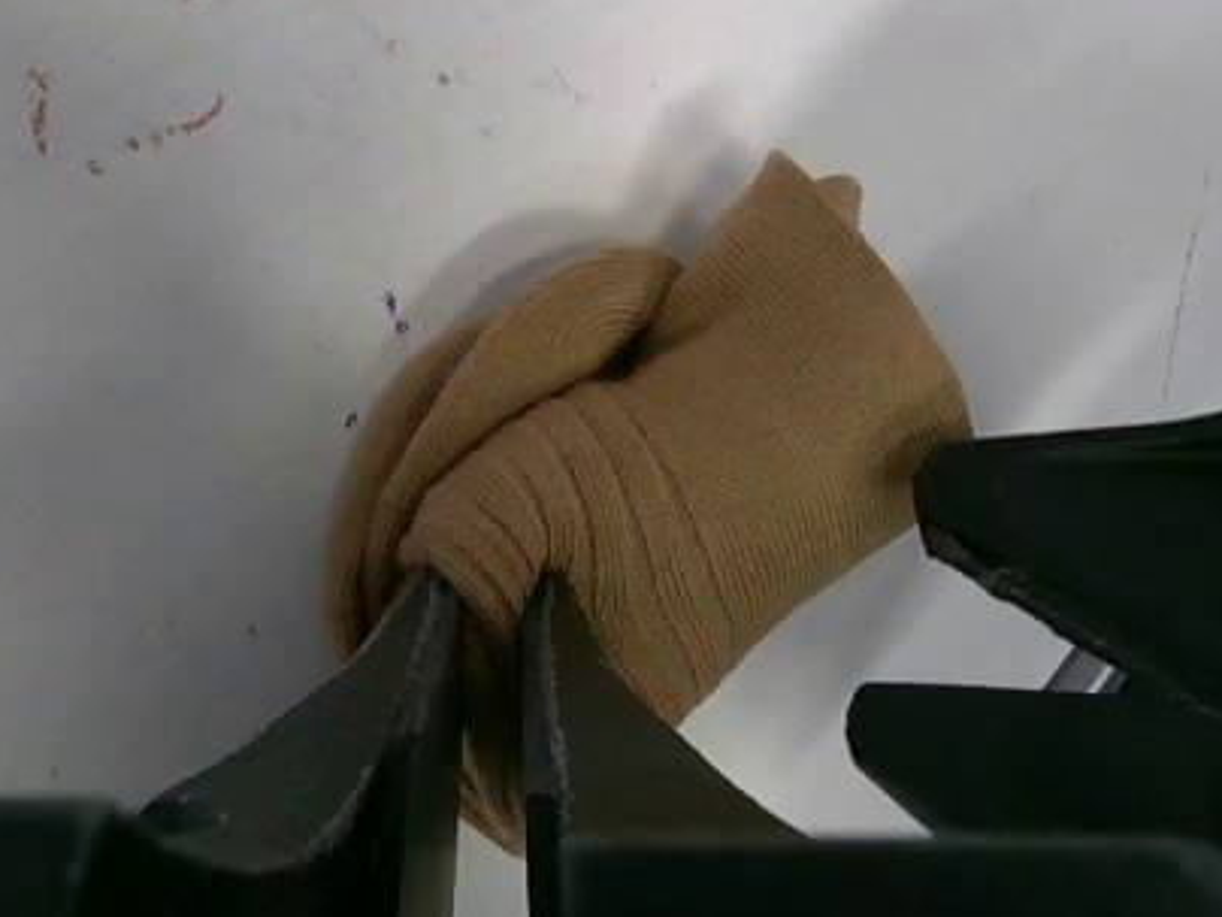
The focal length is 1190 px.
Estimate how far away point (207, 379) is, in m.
0.149
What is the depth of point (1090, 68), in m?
0.277
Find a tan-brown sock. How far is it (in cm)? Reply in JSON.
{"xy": [682, 437], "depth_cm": 15.0}
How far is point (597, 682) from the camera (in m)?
0.105
